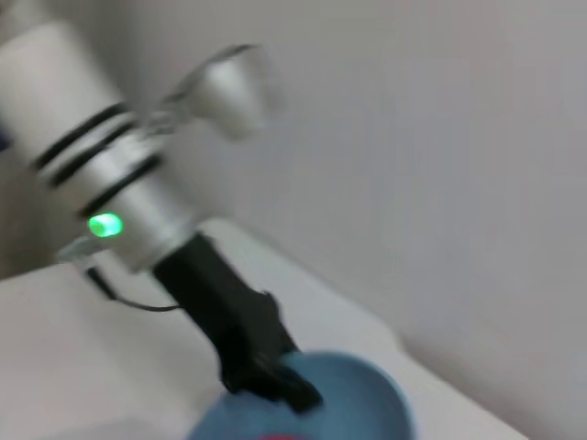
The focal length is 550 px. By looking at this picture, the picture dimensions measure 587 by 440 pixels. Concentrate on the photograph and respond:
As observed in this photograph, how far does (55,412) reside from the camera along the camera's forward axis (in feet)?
1.72

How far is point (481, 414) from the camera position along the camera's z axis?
1.800ft

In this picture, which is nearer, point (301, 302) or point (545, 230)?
point (545, 230)

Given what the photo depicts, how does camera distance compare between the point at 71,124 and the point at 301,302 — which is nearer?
the point at 71,124

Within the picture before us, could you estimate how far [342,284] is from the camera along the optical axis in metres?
0.68

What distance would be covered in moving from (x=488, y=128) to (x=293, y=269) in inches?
14.00

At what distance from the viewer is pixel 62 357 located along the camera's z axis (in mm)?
590

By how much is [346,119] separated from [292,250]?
0.715 feet

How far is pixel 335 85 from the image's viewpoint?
22.70 inches

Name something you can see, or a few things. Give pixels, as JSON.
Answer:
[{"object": "bowl", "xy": [357, 403]}]

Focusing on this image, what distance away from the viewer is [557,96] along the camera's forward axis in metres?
0.42

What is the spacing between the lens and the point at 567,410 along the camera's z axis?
520 mm

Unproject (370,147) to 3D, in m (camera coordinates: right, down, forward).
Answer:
(0.072, -0.077, 0.572)

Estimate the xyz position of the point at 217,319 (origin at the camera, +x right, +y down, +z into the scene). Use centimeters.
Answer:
(-5.5, 6.6, 37.1)

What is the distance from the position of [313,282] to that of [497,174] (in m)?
0.31

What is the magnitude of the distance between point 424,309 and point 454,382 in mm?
86

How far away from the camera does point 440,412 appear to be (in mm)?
544
